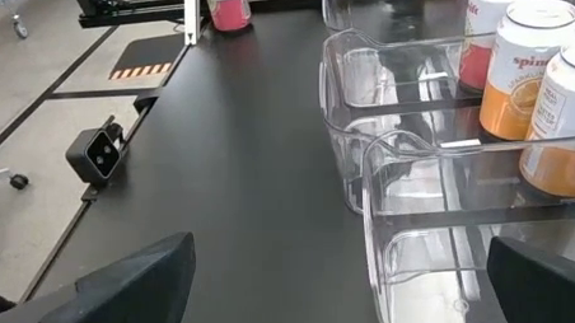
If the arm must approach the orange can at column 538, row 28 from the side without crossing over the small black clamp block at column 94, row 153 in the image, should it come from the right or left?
Right.

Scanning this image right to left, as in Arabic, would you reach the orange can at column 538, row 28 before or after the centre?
Before.

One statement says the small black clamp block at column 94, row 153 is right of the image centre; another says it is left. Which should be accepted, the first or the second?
The second.

